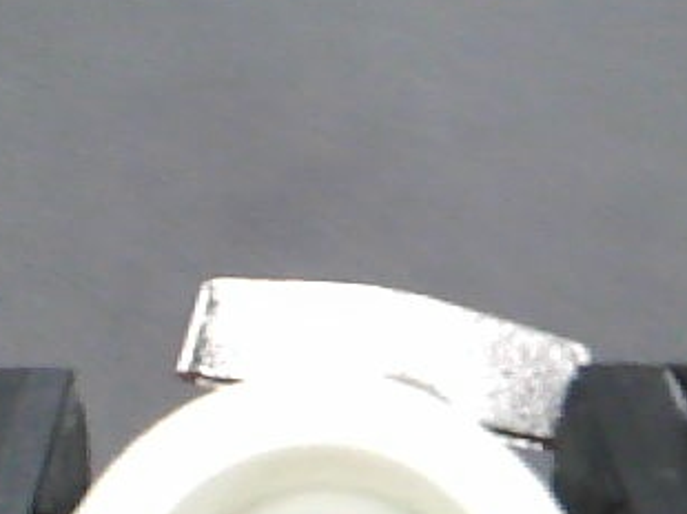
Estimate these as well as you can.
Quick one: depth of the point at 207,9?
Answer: 596 millimeters.
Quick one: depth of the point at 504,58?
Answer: 586 millimeters.
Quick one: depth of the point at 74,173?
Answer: 532 millimeters.
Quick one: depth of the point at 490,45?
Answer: 590 millimeters.
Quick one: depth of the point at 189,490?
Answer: 92 millimeters.
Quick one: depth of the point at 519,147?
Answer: 553 millimeters.
